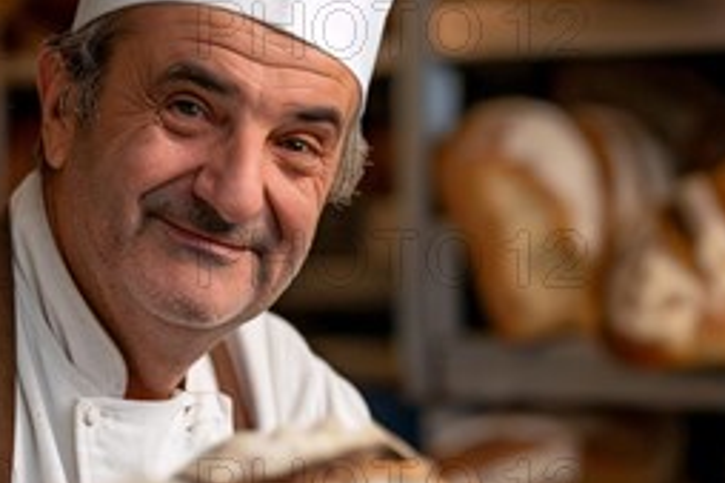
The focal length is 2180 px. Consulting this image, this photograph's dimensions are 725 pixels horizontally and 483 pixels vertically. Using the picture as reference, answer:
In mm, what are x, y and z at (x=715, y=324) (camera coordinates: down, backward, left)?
(117, -3075, -501)

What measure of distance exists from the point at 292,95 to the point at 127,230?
18 cm

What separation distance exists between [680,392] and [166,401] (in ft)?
4.71

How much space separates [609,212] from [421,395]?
45cm

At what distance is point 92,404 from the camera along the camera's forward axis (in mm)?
1890

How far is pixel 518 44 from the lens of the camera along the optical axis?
3.39 meters

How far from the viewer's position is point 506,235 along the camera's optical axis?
3.35 meters

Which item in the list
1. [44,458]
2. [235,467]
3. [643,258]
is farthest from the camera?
[643,258]

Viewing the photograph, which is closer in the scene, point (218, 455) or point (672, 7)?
point (218, 455)

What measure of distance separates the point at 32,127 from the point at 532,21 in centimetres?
121

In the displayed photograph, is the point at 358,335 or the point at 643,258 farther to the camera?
the point at 358,335

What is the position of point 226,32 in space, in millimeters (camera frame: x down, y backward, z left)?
(-173, -1826, 112)

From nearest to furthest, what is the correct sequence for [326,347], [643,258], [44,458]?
[44,458], [643,258], [326,347]

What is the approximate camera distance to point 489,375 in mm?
3467

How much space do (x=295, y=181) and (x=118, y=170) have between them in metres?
0.15

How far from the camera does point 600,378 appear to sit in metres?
3.32

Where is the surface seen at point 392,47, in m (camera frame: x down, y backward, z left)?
(-0.32, -3.58, -0.05)

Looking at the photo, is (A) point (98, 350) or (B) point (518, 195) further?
(B) point (518, 195)

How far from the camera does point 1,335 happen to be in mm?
1864

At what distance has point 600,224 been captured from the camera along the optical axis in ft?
11.0

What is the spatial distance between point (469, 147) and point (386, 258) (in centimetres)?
36

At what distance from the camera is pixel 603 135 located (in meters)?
3.45

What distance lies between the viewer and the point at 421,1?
3489 millimetres
